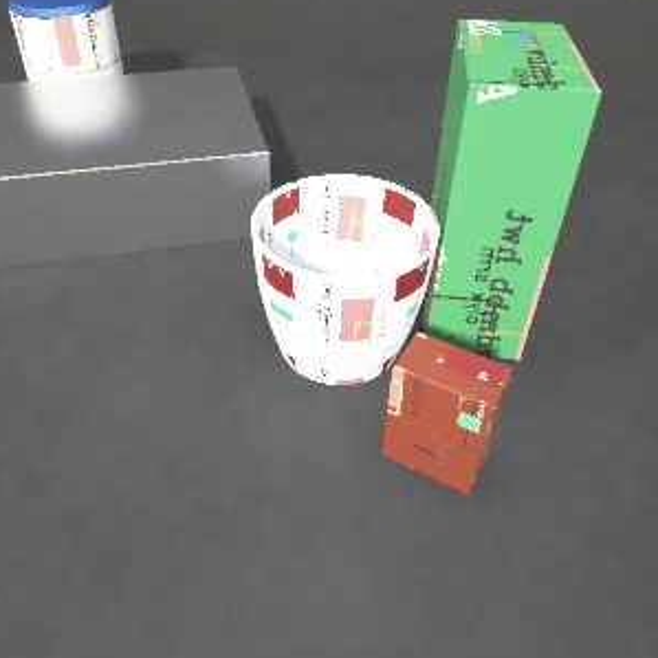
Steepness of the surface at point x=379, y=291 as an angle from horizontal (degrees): 88°
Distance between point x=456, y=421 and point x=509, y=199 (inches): 4.0 inches
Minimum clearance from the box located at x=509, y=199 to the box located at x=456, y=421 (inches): 1.9 inches
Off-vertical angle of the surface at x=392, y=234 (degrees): 6°
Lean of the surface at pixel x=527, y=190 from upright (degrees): 0°
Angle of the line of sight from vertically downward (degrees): 47°
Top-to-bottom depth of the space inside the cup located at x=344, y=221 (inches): 3.0 inches
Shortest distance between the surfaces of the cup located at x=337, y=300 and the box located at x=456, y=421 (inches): 0.7 inches
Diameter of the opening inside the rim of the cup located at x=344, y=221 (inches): 3.3 inches
